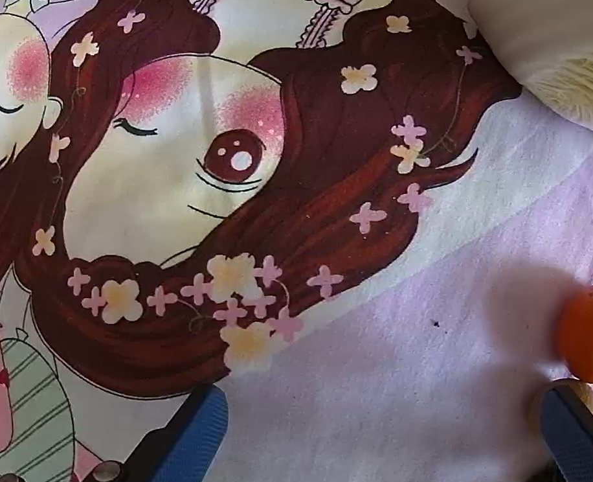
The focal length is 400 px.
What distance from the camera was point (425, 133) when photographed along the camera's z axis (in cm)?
12.9

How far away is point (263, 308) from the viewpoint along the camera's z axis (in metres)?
0.126

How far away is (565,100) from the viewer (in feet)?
0.346

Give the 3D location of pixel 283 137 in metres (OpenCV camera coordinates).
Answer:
(-0.005, -0.035, 0.131)

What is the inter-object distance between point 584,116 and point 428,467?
138 millimetres

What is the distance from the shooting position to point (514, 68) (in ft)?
0.372

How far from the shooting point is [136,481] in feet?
0.223

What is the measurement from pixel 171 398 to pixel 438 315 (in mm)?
96

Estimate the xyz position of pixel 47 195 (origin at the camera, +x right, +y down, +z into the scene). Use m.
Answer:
(-0.100, -0.020, 0.135)

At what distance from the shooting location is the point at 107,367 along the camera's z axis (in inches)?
5.02

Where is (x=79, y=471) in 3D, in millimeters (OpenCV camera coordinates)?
(-94, 87, 123)

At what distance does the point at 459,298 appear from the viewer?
123 mm

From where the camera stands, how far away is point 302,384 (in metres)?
0.124

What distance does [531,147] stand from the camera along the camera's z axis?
0.415 ft

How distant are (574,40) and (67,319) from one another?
18.7cm

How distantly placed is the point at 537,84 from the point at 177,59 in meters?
0.128

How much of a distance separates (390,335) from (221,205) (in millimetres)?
70

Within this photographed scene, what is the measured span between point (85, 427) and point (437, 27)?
0.204 m
